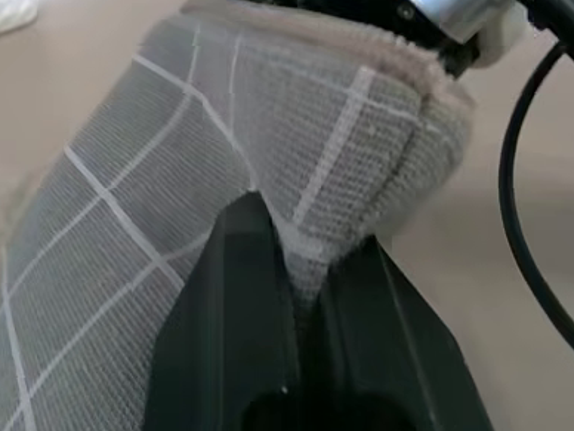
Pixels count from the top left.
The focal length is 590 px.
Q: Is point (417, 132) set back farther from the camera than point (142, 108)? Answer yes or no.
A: no
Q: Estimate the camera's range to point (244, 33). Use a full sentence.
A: From the lens, point (244, 33) is about 10.8 centimeters away.
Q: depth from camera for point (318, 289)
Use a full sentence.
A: The camera sees point (318, 289) at a depth of 7.1 centimeters.
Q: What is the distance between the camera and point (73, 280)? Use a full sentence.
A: The distance between the lens and point (73, 280) is 11.6 centimeters.
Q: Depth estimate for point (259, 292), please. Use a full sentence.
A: Point (259, 292) has a depth from the camera of 6.4 centimeters.
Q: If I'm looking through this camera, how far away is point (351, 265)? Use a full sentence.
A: Along the camera's viewing axis, point (351, 265) is 7.0 centimeters out.
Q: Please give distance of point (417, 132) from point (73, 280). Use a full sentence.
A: Going straight from point (417, 132) to point (73, 280) covers 7.9 centimeters.
